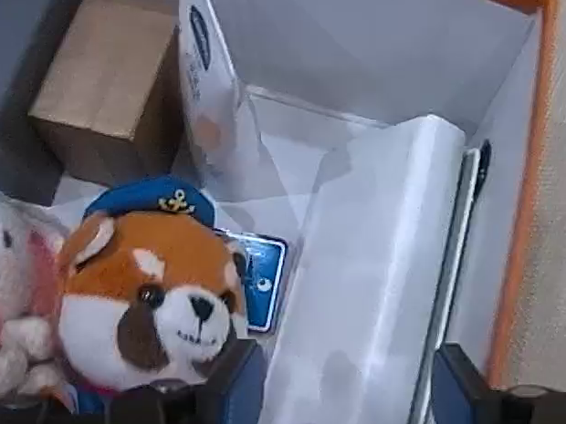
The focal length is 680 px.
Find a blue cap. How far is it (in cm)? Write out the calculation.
Location: (161, 193)
Edge pixels: (102, 194), (212, 204)
Size in pixels = √((212 - 102)² + (204 - 194)²) = 110 px
Physical size ≈ 3.9 cm
Depth = focal length × physical size / size in pixels = 680 × 3.9 / 110 = 24.1 cm
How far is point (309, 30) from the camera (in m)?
0.24
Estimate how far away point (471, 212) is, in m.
0.24
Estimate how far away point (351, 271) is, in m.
0.24
